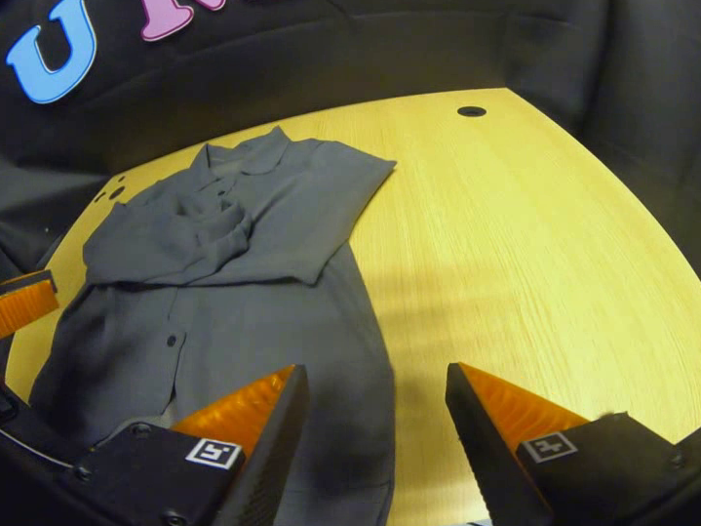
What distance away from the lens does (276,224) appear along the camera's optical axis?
357 mm

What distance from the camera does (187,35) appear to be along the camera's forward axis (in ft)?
1.214

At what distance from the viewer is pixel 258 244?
0.341 m

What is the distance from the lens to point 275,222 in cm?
36.2

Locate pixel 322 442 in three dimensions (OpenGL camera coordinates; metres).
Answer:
(-0.022, -0.151, -0.196)

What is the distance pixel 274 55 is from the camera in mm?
456

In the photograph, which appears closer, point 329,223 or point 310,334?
point 310,334

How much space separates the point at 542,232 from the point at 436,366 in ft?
0.626

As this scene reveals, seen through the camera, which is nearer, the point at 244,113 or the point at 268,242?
the point at 268,242

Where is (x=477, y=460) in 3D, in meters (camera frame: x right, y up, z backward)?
(0.044, -0.082, -0.085)

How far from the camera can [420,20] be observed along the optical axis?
39.6cm

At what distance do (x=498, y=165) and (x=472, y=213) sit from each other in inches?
4.64

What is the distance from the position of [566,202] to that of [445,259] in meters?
0.177

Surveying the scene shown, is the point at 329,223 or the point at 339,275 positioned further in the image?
the point at 329,223

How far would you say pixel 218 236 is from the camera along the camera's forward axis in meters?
0.315

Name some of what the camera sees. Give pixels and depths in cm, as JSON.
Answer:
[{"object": "table", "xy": [540, 251], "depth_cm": 26.6}]

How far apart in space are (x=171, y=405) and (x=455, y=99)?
0.730 m

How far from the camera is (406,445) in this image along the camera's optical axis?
7.31 inches
